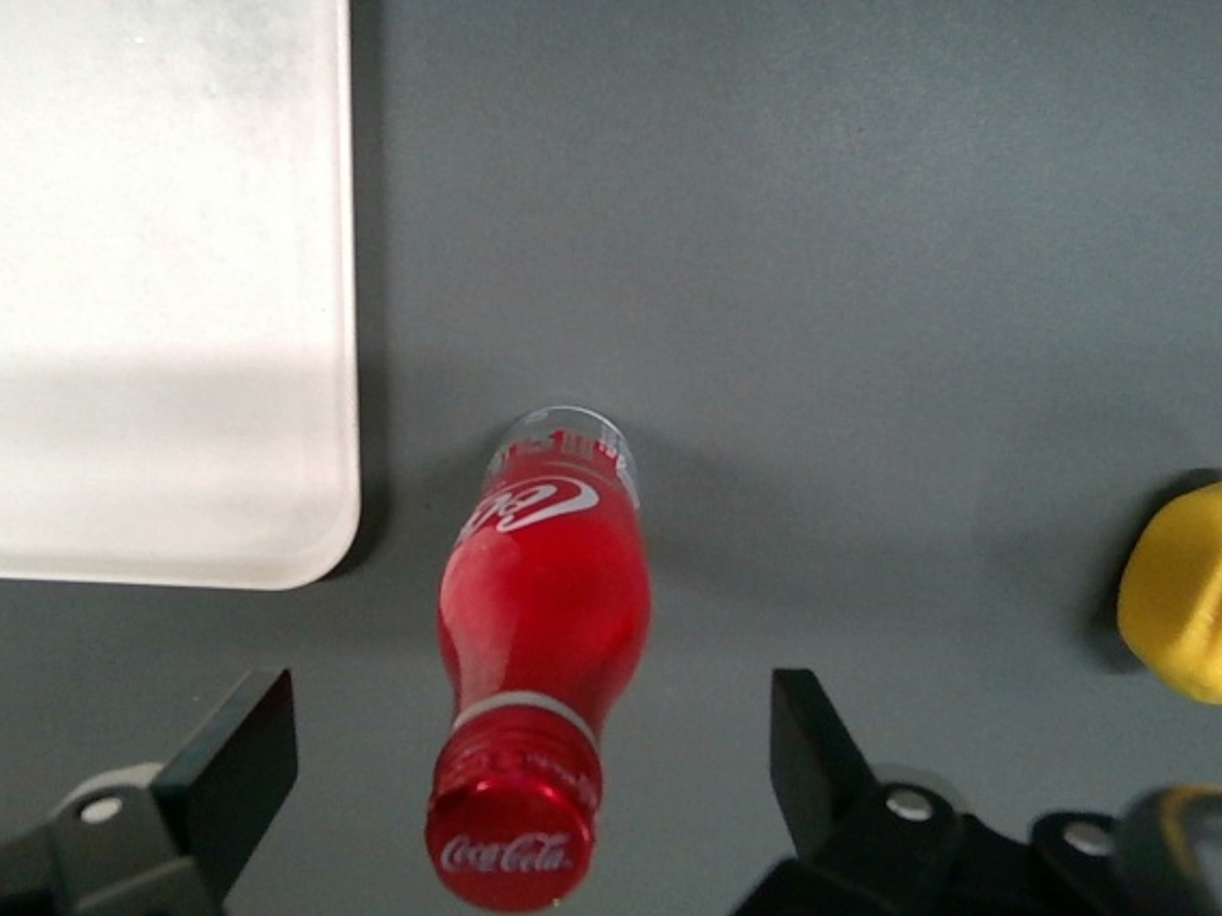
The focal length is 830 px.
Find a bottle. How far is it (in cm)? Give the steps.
Location: (544, 606)
Edge pixels: (444, 654), (637, 664)
Size in pixels = sqrt((637 - 444)**2 + (664 - 654)**2) = 193 px
True size ~ 4.0 cm
Depth = focal length * true size / size in pixels = 830 * 4.0 / 193 = 17.2 cm
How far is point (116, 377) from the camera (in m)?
0.293
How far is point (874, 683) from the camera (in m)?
0.320
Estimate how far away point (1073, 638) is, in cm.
31.6
